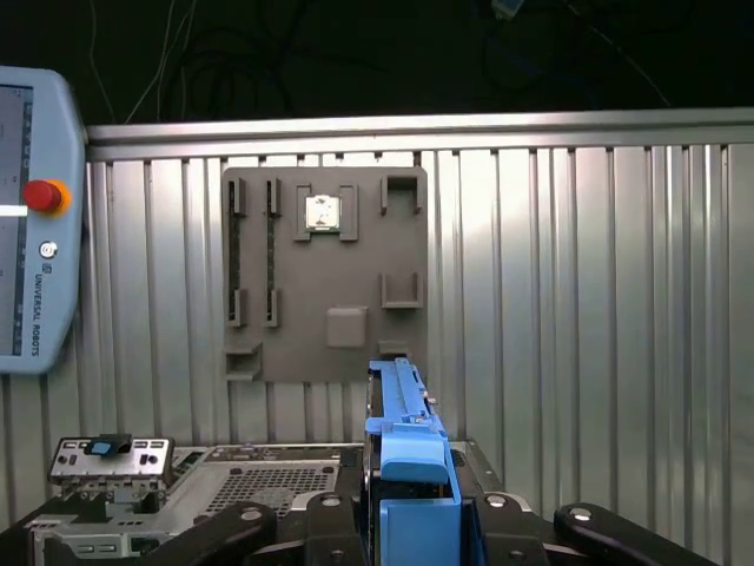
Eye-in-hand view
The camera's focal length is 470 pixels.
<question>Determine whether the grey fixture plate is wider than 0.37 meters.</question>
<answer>no</answer>
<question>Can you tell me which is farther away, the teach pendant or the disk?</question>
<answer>the teach pendant</answer>
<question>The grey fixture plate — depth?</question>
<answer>0.473 meters</answer>
